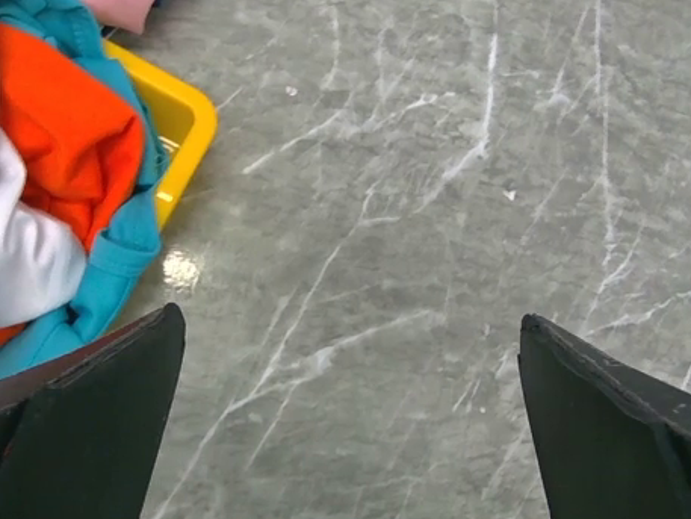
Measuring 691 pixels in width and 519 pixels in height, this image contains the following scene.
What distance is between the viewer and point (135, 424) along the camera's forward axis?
0.404 ft

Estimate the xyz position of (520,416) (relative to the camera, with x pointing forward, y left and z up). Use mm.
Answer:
(420, -126, -113)

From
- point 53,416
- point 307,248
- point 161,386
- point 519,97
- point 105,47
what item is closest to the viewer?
point 53,416

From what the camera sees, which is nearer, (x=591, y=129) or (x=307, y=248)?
(x=307, y=248)

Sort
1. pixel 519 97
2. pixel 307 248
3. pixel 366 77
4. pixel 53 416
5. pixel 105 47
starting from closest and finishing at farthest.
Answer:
pixel 53 416 → pixel 105 47 → pixel 307 248 → pixel 366 77 → pixel 519 97

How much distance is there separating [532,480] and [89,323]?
0.313 meters

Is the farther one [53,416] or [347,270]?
[347,270]

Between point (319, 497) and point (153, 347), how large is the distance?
0.906ft

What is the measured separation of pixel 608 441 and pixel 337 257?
1.021 feet

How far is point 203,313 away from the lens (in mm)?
370

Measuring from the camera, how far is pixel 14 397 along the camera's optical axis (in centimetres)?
9.2

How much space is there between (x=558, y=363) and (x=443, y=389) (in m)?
0.299

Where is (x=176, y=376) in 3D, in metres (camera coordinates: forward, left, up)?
(0.150, 0.042, -0.029)

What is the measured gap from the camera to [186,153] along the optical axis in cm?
31.7

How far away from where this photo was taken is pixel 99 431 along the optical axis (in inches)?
4.25

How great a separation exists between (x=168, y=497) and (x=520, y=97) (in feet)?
1.224

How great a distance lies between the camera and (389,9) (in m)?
0.433

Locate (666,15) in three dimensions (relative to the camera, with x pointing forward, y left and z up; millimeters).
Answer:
(509, -286, 217)

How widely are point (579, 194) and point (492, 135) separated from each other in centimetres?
8.7

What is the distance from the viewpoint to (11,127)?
272 millimetres

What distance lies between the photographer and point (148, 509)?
348 mm

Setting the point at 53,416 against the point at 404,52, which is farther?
the point at 404,52

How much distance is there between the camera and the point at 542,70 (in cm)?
46.4
